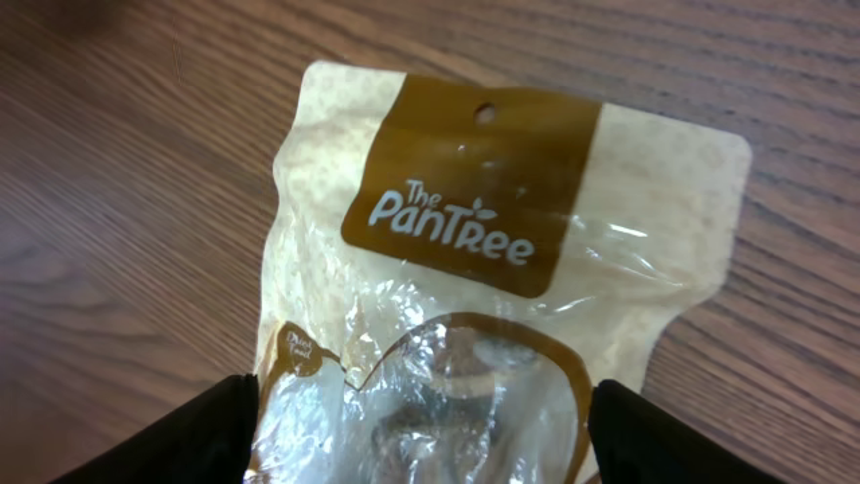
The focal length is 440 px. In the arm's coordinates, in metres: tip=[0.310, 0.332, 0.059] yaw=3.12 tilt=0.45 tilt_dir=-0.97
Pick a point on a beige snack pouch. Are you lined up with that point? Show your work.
Beige snack pouch: pixel (500, 239)
Going straight down, the gripper lands at: (475, 324)
Error right in the image ≈ 0.009 m
Error up in the image ≈ 0.032 m
Image right, in the arm's axes = (cos(yaw), sin(yaw)) = (cos(3.12), sin(3.12)) = (-1.000, 0.022)
Image up, in the arm's axes = (-sin(yaw), cos(yaw)) = (-0.022, -1.000)
Move = error right × image right + error up × image up = 0.009 × (-1.000, 0.022) + 0.032 × (-0.022, -1.000) = (-0.010, -0.032) m
New position = tip + move = (0.310, 0.332) + (-0.010, -0.032) = (0.300, 0.300) m
Distance to move = √((-0.010)² + (-0.032)²) = 0.034 m
Lined up (within 0.02 m)? 0.034 ≥ 0.02, so no
